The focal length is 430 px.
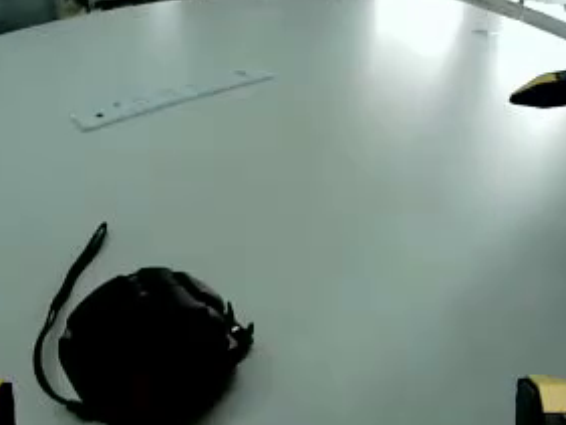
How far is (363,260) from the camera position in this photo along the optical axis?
0.333 m

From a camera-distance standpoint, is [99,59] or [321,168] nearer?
[321,168]

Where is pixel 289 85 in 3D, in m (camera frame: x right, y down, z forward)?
(0.008, -0.181, 0.593)

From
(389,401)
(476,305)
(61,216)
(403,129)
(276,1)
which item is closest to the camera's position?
(389,401)

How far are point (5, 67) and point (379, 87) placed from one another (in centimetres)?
64.0

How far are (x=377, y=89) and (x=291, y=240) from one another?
0.363m

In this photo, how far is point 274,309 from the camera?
29.0 cm

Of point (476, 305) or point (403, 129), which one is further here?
point (403, 129)

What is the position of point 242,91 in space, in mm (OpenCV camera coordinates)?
(-55, -163, 560)

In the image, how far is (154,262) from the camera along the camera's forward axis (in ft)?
1.024

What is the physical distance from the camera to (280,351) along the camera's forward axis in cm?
26.3

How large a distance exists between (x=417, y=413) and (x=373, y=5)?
119.7 centimetres

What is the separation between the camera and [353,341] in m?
0.273

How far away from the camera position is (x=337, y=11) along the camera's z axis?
3.348 ft

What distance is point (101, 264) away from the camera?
304mm

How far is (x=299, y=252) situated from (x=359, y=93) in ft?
1.128

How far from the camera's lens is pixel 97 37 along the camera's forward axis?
73.5 centimetres

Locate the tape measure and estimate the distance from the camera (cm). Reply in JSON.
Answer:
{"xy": [152, 351], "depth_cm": 17.5}
